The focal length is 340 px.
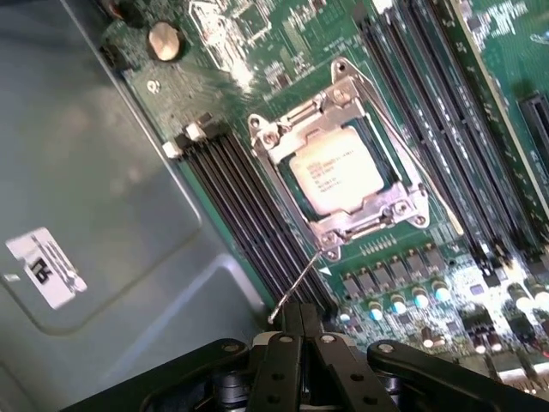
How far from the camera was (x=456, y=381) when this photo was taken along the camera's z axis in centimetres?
8.2

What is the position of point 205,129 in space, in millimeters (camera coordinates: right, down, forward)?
(-39, -45, 190)

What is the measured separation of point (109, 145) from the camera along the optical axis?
0.19 m

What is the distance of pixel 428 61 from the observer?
16.1 cm

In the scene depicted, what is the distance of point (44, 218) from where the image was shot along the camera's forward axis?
13.8cm

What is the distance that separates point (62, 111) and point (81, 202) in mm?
51

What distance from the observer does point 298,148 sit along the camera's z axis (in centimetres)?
19.0

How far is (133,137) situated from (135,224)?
59 millimetres

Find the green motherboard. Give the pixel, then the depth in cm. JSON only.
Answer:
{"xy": [250, 35], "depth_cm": 18.4}

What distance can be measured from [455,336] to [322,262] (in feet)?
0.31

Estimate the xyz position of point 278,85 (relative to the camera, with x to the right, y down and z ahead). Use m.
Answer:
(0.002, -0.070, 0.188)

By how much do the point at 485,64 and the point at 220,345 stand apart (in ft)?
0.56

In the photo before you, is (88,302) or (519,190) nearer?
(88,302)

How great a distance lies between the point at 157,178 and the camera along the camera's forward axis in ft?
0.68

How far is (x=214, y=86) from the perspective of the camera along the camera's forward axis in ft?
0.65

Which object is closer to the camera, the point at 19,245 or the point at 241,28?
the point at 19,245

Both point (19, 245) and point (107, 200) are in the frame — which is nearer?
point (19, 245)

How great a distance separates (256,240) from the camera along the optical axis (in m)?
0.22
